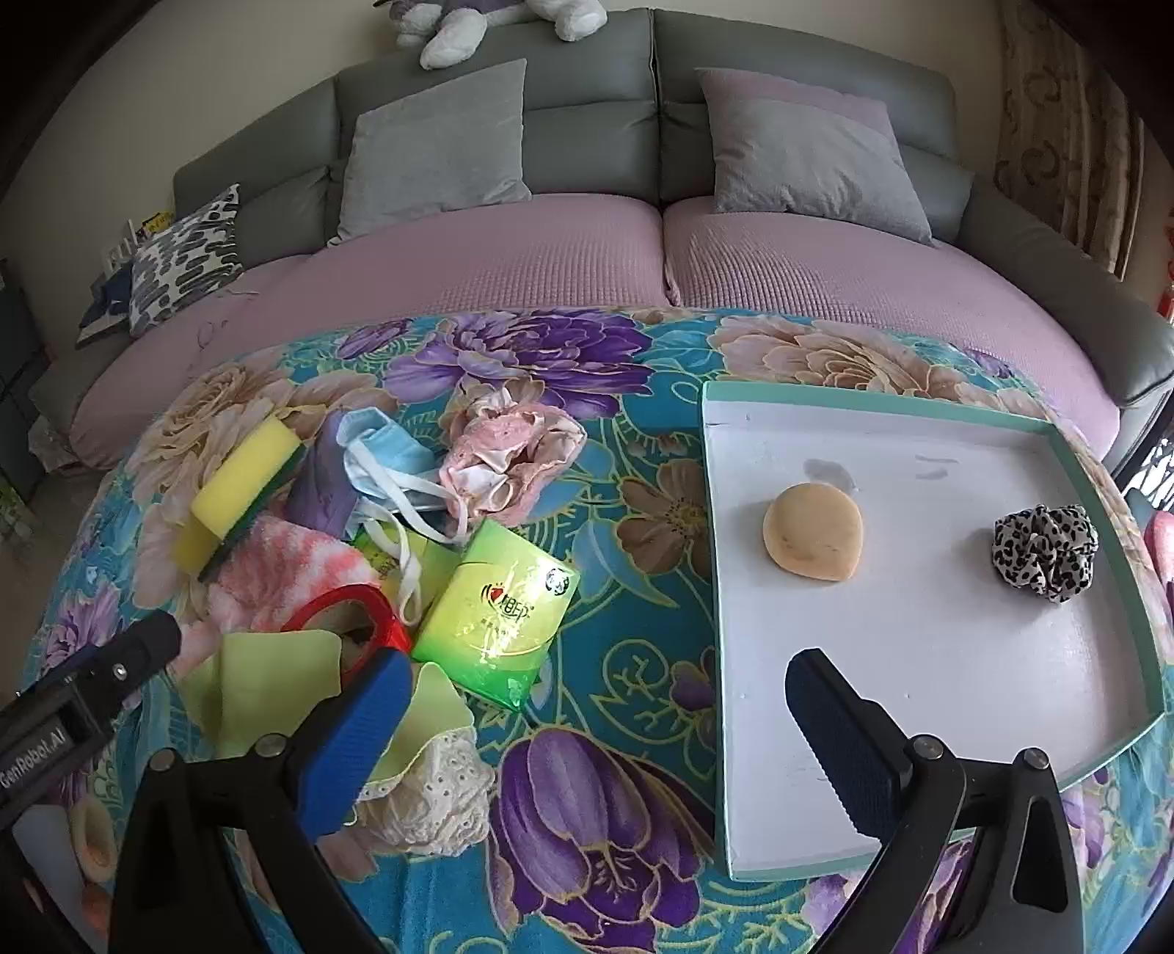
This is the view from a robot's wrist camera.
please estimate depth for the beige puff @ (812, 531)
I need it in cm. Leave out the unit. 18.2
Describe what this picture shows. A gripper is positioned over a pile of small household items and a shallow open box holding a beige item and a spotted scrunchie, with cushions on a sofa behind.
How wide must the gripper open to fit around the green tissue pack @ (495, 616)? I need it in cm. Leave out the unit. 4.5
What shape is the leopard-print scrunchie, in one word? Round
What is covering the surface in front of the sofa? A floral-patterned cloth
